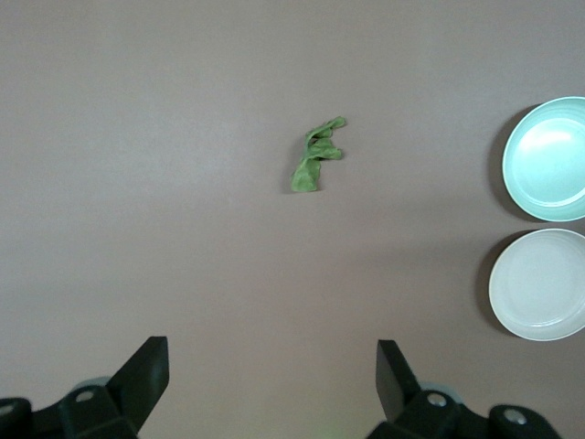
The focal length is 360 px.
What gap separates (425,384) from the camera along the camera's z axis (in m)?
0.654

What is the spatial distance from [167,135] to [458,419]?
0.603 m

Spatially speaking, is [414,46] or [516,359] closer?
[414,46]

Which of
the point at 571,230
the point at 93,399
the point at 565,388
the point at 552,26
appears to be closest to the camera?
the point at 93,399

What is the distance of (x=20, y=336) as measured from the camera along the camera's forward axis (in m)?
0.663

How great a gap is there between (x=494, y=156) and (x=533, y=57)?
0.545ft

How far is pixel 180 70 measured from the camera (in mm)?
585

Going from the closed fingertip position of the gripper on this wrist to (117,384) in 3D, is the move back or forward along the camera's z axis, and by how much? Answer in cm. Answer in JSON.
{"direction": "back", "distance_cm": 4.8}

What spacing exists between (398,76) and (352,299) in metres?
0.387

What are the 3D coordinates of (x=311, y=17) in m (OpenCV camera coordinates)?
(0.026, -0.332, 0.568)

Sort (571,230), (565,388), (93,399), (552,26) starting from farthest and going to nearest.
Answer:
(565,388)
(571,230)
(552,26)
(93,399)

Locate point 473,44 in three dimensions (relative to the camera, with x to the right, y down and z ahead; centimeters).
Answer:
(28.8, -28.9, 56.7)

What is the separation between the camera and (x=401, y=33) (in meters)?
0.567

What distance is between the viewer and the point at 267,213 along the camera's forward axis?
61.6 centimetres

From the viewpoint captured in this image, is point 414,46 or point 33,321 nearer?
point 414,46

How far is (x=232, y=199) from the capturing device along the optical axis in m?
0.615

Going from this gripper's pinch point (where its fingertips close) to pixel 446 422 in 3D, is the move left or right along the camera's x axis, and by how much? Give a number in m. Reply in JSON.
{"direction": "right", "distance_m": 0.052}

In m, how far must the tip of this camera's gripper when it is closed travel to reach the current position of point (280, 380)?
0.548

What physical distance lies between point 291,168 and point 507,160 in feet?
1.169

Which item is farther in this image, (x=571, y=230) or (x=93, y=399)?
(x=571, y=230)

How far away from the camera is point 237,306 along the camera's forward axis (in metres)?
0.643

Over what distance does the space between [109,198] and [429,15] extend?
2.026 feet

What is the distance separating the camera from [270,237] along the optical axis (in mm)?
623

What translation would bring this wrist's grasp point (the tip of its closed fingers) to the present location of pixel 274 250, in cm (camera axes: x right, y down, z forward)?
(-2.6, -1.5, 46.2)

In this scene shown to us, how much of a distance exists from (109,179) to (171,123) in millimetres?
149

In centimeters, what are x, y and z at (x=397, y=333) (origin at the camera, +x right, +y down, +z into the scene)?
(18.5, 20.0, 64.2)

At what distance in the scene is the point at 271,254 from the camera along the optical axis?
627mm
